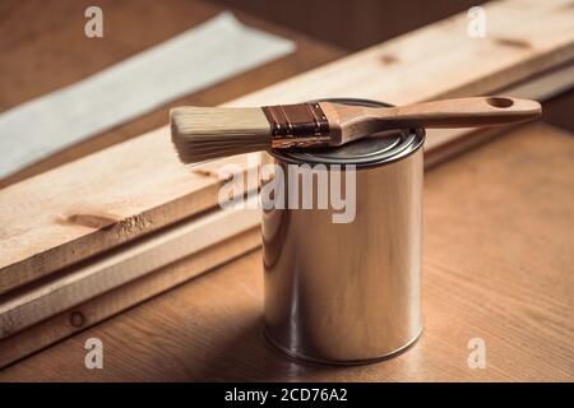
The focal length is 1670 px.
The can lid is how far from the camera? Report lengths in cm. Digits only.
112.7
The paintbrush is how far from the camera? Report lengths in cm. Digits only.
110.9
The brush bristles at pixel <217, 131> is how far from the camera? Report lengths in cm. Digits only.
109.9
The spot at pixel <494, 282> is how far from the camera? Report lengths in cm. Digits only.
126.8
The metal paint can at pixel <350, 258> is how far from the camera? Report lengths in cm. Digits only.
113.0
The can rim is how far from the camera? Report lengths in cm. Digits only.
110.4
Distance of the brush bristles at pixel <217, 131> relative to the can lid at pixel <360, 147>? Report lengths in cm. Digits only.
9.9
